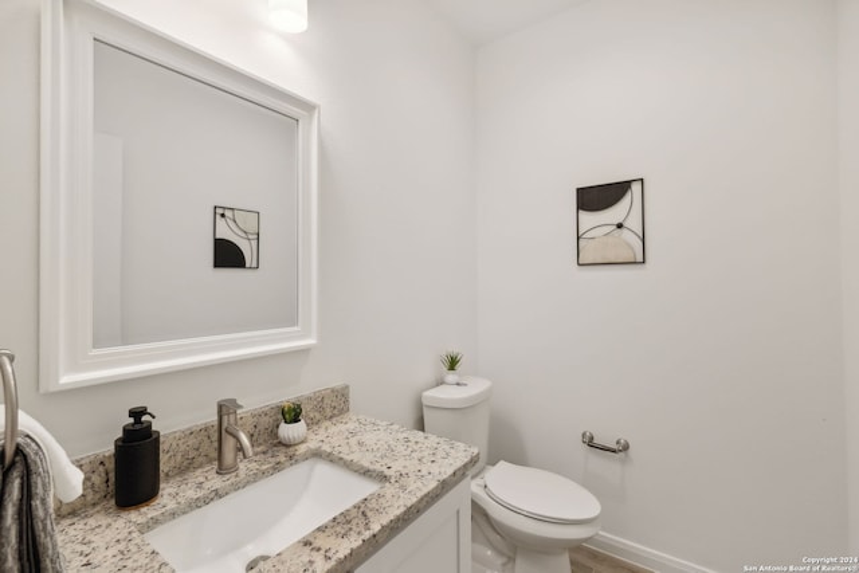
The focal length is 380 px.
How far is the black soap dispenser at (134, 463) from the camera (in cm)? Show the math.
Endpoints: (136, 406), (136, 507)
Physical size ~ 19.8 cm
Apparent size = 507 - 406 = 101 px
Depth = focal length * physical size / apparent size = 380 * 19.8 / 101 = 74.5 cm
